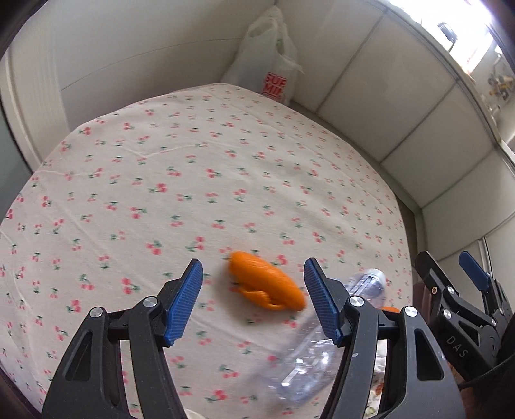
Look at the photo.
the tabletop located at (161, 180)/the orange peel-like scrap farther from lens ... The tabletop
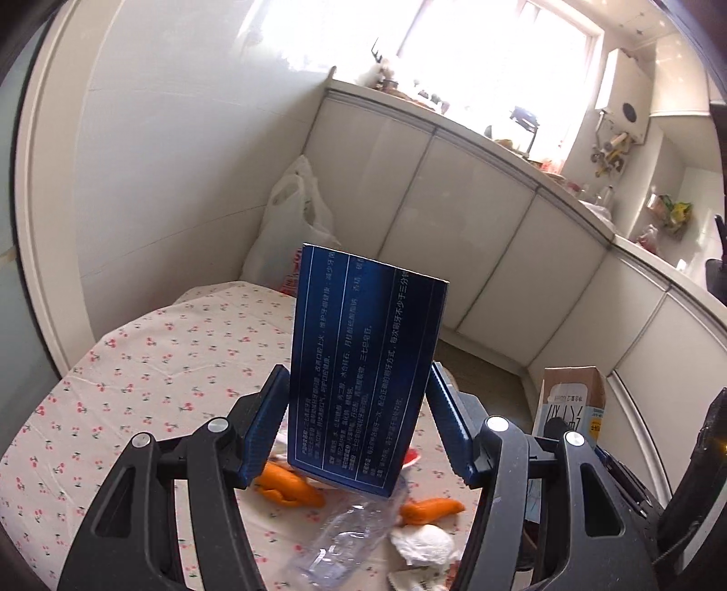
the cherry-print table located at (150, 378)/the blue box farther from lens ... The cherry-print table
